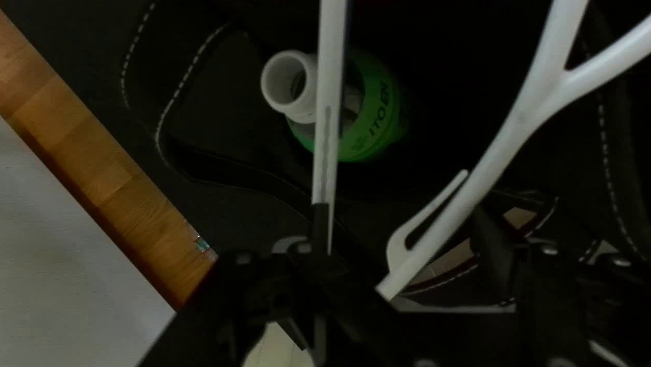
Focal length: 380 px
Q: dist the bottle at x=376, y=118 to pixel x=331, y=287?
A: 11.9 centimeters.
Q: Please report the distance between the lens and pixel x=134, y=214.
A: 95.6 centimeters.
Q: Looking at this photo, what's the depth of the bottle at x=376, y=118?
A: 19.4 centimeters.
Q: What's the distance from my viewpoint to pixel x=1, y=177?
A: 76.8 centimeters.
